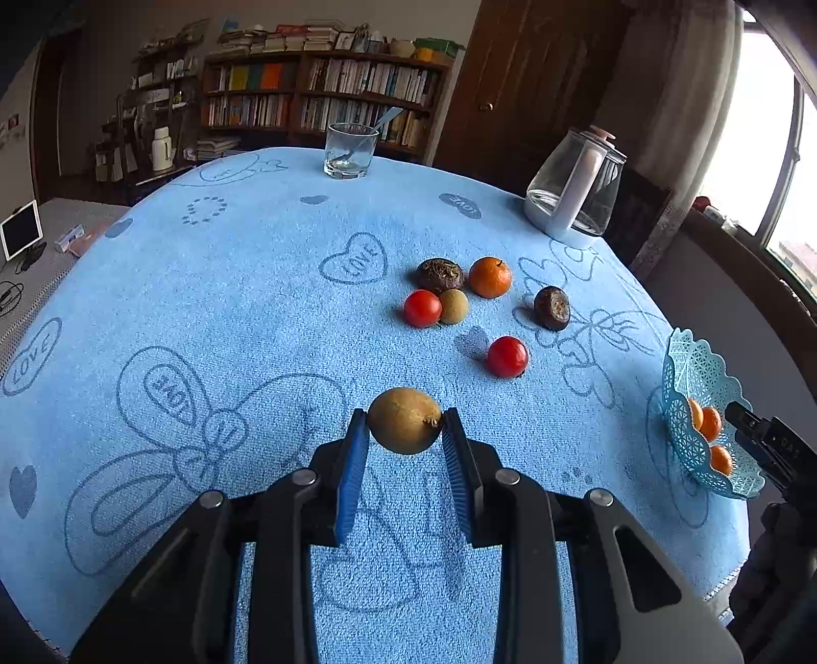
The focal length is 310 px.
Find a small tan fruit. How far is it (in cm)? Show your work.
Position in the image: (453, 305)
Opposite edges: (454, 289), (454, 324)
Size in pixels = 324 - 289 = 35 px
Physical size ≈ 2.7 cm
Distance = focal length * physical size / size in pixels = 310 * 2.7 / 35 = 23.9 cm
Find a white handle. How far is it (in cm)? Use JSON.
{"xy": [577, 189], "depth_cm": 34.5}
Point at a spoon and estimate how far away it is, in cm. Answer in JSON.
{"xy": [389, 116], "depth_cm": 34.2}
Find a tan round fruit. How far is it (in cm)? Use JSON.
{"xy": [405, 420], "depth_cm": 10.9}
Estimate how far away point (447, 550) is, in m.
0.127
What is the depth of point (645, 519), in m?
0.149
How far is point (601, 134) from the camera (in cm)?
35.3
